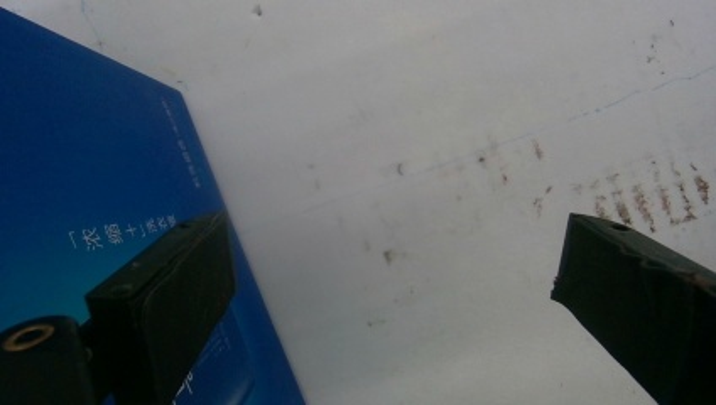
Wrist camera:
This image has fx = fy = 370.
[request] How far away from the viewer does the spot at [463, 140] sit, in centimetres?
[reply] 20.8 centimetres
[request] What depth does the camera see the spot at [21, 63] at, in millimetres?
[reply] 109 millimetres
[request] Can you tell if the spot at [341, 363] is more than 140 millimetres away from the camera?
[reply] Yep
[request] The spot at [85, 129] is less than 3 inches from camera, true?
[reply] Nope
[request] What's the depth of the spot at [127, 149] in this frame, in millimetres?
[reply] 142 millimetres
